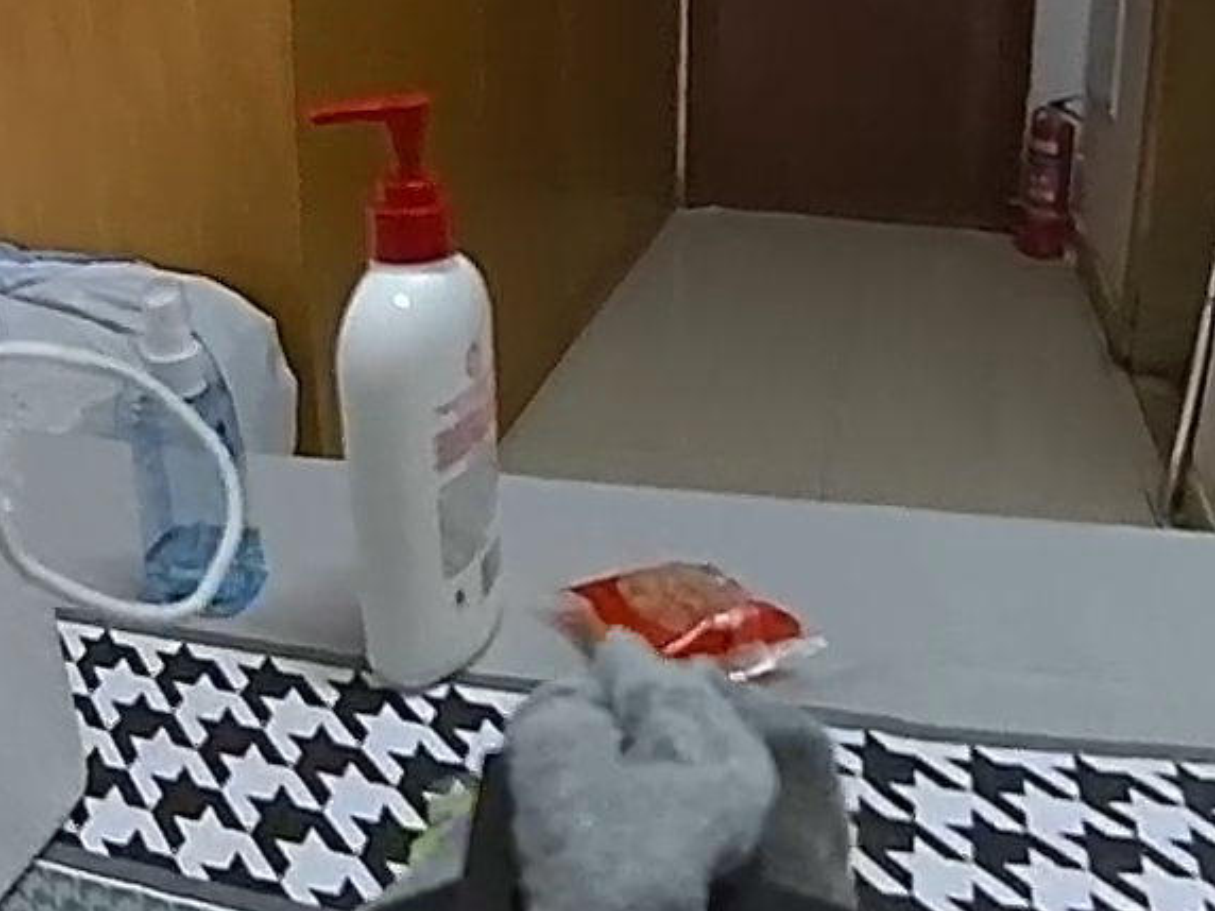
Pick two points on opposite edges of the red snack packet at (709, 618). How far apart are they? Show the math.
Actual size ≈ 9.4 cm
Edge pixels: (570, 590), (822, 641)
Size in the image = √((822 − 570)² + (641 − 590)²) = 257 px
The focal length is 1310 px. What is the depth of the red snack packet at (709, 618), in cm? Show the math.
Depth = focal length × actual size / size in the image = 1310 × 9.4 / 257 = 47.9 cm
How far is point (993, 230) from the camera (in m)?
3.786
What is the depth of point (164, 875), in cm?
35.9
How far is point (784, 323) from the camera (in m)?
3.036
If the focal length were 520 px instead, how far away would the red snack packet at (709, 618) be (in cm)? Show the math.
Depth = focal length × actual size / size in the image = 520 × 9.4 / 257 = 19.0 cm
